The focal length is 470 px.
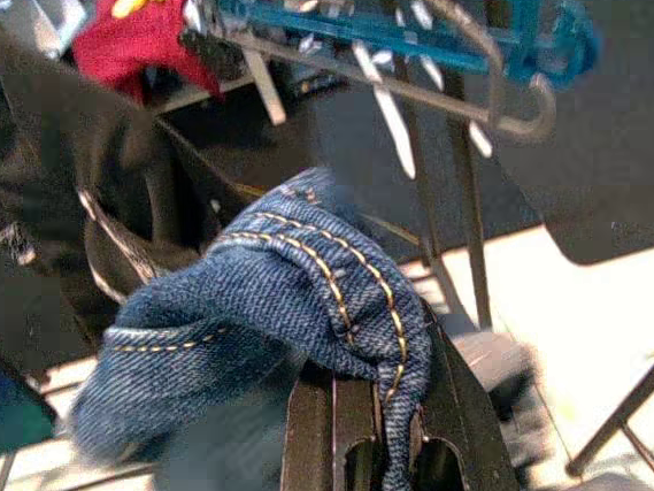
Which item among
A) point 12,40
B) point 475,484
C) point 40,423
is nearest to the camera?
point 475,484

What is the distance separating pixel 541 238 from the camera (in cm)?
97.9

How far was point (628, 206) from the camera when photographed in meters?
0.951

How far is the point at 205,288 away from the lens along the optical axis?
0.077 metres

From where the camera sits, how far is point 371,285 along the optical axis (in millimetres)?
74

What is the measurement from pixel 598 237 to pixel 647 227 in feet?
0.310

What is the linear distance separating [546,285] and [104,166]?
850 mm

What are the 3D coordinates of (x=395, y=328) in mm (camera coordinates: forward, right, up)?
(73, 11, -13)

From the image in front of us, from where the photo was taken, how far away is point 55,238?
0.315m

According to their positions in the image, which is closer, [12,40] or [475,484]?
[475,484]

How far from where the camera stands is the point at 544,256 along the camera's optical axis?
951mm

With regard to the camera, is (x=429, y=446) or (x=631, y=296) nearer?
(x=429, y=446)

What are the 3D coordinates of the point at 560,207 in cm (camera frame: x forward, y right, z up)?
(100.2, 50.9, 8.3)

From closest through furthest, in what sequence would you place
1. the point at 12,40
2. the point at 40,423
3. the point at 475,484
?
the point at 475,484, the point at 12,40, the point at 40,423

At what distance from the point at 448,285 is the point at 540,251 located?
0.763 feet

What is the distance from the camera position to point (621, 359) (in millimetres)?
792

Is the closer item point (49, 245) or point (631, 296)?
point (49, 245)

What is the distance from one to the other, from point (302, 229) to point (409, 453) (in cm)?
3.8

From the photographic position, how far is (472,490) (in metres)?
0.063

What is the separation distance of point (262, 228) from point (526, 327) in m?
0.896

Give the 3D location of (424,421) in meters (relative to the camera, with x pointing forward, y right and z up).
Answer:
(0.068, 0.014, -0.026)

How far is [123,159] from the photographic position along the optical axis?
0.271 metres

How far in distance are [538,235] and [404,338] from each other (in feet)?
3.341
